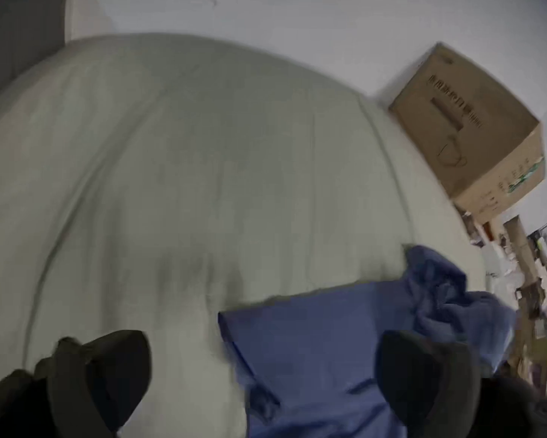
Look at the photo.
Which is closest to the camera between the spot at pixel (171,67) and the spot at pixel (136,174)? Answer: the spot at pixel (136,174)
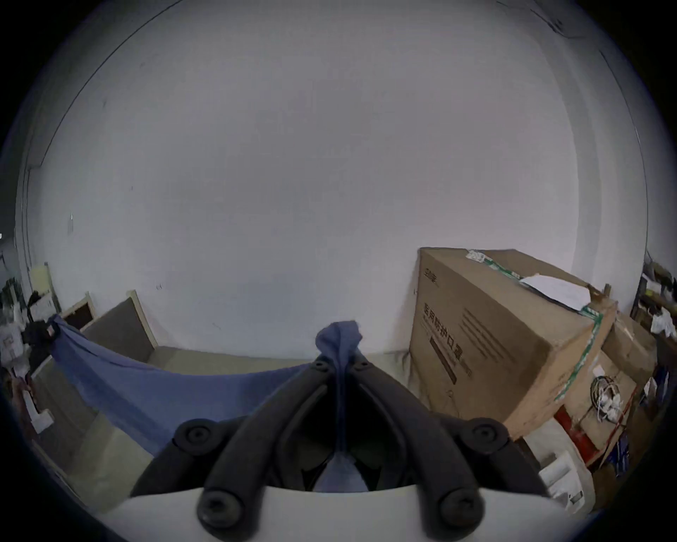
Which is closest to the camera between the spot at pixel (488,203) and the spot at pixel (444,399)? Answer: the spot at pixel (444,399)
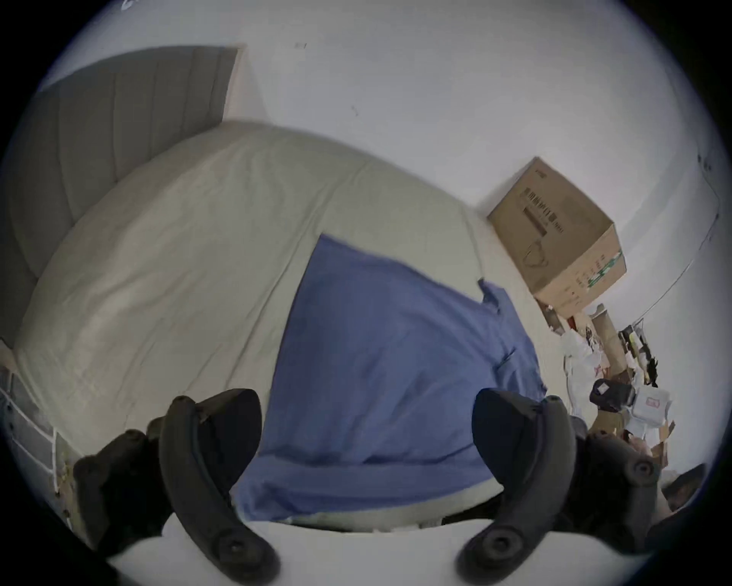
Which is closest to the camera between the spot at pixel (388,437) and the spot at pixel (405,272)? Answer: the spot at pixel (388,437)
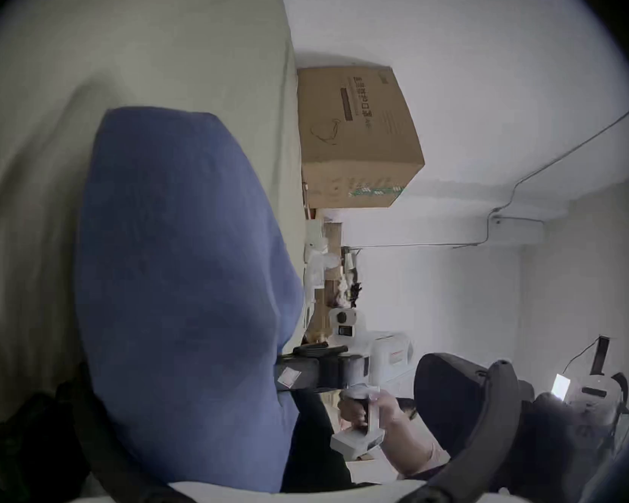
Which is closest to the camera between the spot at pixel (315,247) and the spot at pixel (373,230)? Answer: the spot at pixel (315,247)
